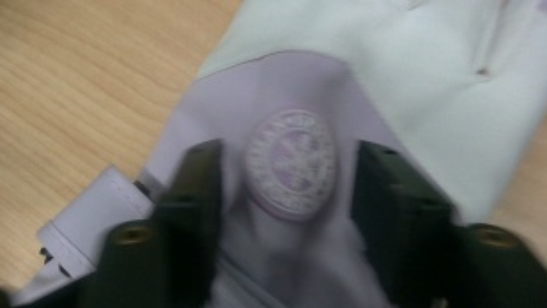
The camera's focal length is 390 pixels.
the round badge distance from viewpoint	0.092 m
the round badge grip opening	0.021 m
